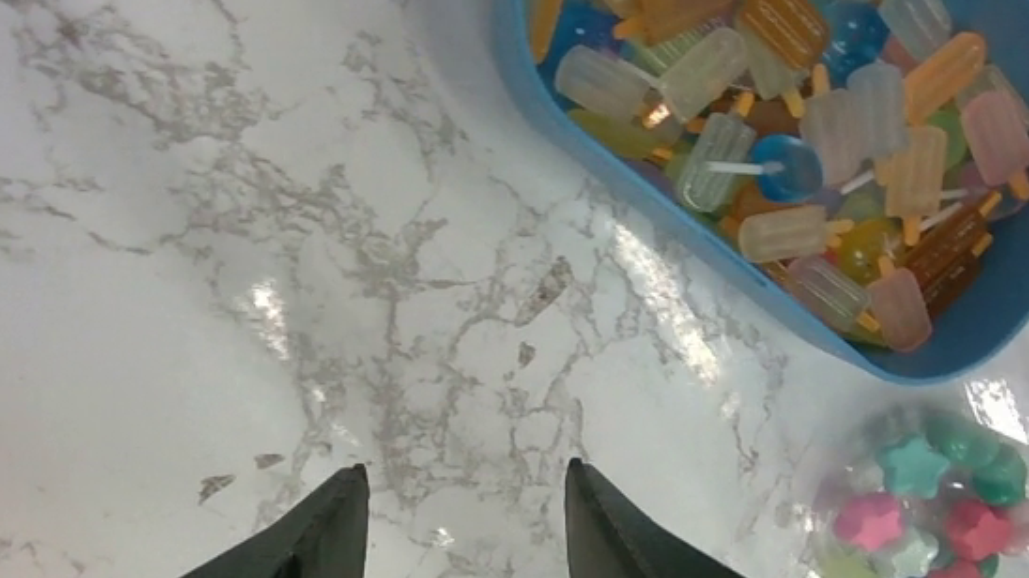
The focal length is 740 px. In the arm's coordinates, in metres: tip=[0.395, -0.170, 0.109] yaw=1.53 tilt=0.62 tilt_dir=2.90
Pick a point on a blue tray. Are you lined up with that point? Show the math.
Blue tray: pixel (994, 2)
Going straight down, the gripper lands at: (425, 365)
Gap right in the image ≈ 0.158 m
Gap up in the image ≈ 0.107 m
Image right, in the arm's axes = (cos(yaw), sin(yaw)) = (cos(1.53), sin(1.53)) = (0.041, 0.999)
Image up, in the arm's axes = (-sin(yaw), cos(yaw)) = (-0.999, 0.041)
Move = gap right × image right + gap up × image up = 0.158 × (0.041, 0.999) + 0.107 × (-0.999, 0.041) = (-0.100, 0.162) m
Target = tip + move = (0.395, -0.170) + (-0.100, 0.162) = (0.295, -0.008) m
Distance to move = √((-0.100)² + 0.162²) = 0.190 m
Lined up (within 0.02 m)? 0.190 ≥ 0.02, so no
